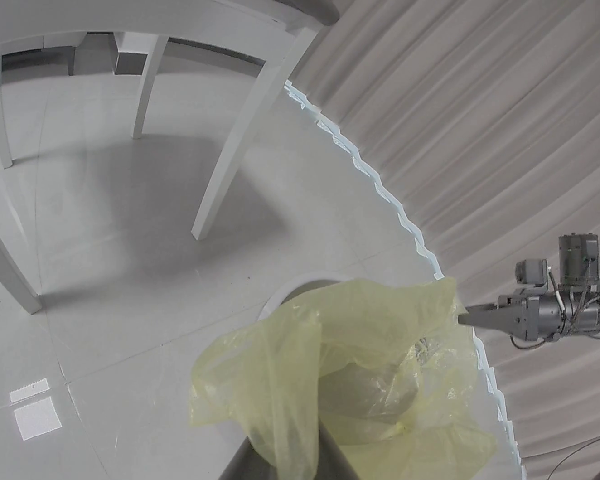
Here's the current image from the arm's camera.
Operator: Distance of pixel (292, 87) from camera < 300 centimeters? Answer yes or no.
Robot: Yes.
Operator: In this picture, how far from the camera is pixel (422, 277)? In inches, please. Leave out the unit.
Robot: 41.5
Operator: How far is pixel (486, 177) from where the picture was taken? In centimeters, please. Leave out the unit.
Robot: 105.8
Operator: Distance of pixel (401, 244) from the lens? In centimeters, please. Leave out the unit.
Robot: 110.4
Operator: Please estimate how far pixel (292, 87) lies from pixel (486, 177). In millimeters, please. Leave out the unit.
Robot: 1445
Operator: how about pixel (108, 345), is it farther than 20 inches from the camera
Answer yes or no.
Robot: No.
